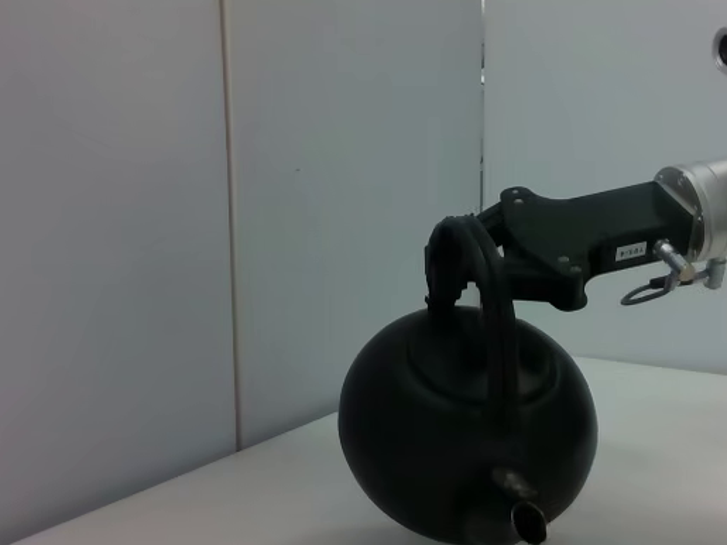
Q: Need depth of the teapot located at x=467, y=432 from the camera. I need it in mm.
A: 372
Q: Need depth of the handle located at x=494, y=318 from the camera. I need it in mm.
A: 366
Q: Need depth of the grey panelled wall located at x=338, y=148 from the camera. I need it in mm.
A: 735
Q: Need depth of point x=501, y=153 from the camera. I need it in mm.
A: 943
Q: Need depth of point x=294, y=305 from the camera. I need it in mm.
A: 704
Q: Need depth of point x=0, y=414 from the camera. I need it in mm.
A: 502
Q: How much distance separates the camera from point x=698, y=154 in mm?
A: 827
